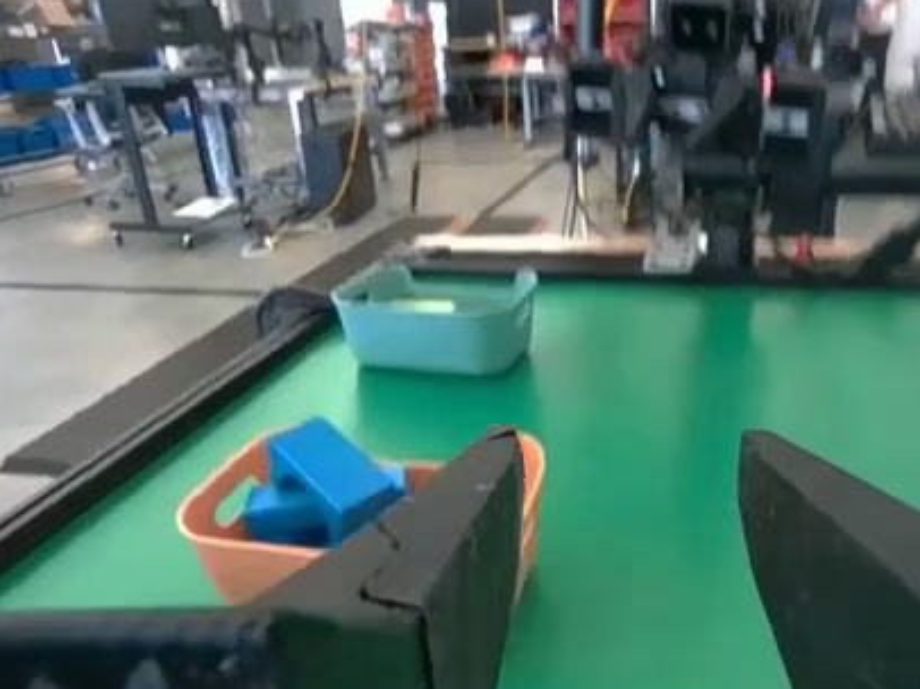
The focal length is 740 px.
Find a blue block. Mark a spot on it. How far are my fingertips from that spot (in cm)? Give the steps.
Where the fingertips would meet: at (634, 459), depth ≈ 11.0 cm
Blue block: at (325, 470), depth ≈ 34.0 cm
Ahead = object depth − fingertip depth = 34.0 − 11.0 = 23.0 cm
Right of the fingertips ≈ -12.2 cm
Down from the fingertips ≈ 4.5 cm
Straight-line distance = √(ahead² + right² + down²) = √(23.0² + (-12.2)² + 4.5²) = 26.4 cm
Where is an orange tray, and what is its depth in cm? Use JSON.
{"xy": [245, 563], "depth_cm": 31.6}
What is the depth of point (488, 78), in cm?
483.7
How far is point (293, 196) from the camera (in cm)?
384.5
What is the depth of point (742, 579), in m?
0.32
